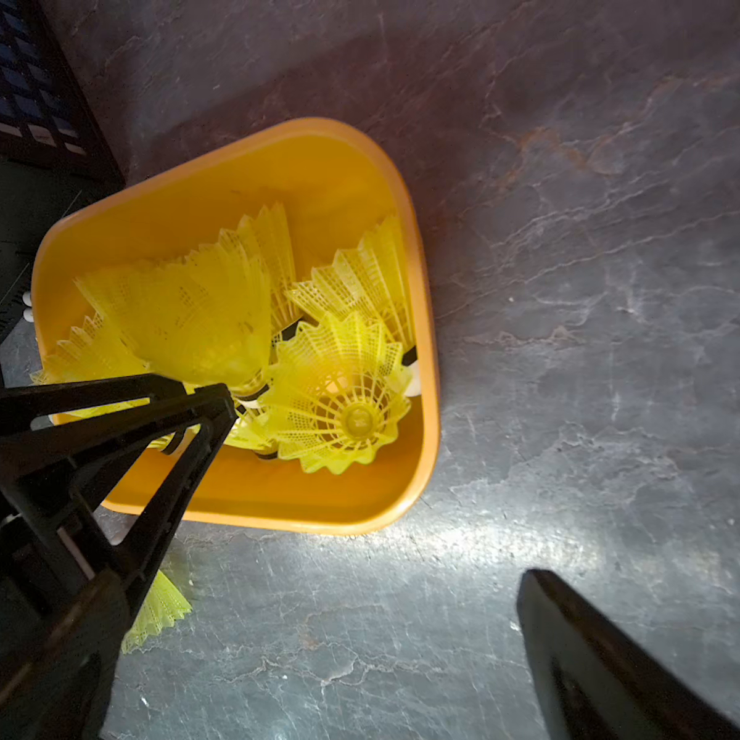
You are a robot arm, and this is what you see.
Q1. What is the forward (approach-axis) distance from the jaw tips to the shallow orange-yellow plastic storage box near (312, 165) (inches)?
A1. about 5.6 in

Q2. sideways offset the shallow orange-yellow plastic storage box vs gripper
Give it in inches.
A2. left 0.2 in

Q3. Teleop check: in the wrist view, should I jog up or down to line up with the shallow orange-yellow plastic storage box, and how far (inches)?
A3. up 3.1 in

